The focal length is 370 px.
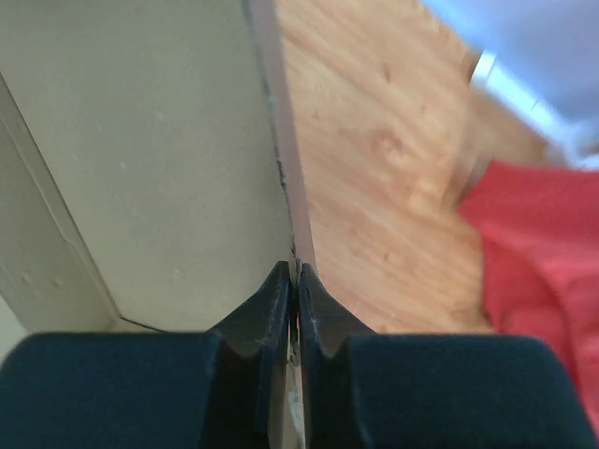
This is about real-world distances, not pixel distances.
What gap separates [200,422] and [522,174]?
38.9 centimetres

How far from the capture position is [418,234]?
0.420 metres

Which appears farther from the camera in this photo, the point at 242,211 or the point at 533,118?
the point at 533,118

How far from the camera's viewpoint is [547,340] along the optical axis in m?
0.376

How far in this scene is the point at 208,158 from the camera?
0.179m

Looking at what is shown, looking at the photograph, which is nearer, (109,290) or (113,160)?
(113,160)

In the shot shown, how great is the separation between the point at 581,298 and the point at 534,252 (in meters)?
0.055

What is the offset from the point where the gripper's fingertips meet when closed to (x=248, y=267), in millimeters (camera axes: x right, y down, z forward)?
(-21, 6, 57)

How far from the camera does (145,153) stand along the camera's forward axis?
0.644 ft

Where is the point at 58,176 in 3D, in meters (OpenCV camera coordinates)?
(-0.159, -0.031, 0.240)

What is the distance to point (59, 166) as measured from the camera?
0.770 ft

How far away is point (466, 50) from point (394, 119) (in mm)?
128

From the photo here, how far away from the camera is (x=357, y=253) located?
0.394m

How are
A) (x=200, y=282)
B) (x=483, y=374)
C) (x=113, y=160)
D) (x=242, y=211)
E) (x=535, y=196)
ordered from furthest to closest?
(x=535, y=196) → (x=200, y=282) → (x=113, y=160) → (x=242, y=211) → (x=483, y=374)

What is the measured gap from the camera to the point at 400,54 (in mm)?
388

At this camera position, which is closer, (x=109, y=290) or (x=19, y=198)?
(x=19, y=198)

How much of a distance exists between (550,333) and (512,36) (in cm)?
32.3

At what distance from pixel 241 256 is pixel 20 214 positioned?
6.04 inches

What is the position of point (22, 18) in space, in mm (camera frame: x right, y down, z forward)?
(-148, -110, 195)

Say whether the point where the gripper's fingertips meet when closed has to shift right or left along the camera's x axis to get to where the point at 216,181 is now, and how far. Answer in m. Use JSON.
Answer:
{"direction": "left", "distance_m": 0.034}

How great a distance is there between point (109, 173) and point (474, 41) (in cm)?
41.6

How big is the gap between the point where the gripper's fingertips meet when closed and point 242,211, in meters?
0.050

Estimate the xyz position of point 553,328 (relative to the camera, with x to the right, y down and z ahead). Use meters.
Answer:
(0.262, 0.108, 0.367)

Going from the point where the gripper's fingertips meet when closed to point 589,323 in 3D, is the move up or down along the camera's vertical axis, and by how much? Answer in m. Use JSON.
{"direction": "down", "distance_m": 0.072}

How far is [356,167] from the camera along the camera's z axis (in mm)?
384

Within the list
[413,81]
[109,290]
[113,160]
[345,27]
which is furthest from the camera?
[413,81]

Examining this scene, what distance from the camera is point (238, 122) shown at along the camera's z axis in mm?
162
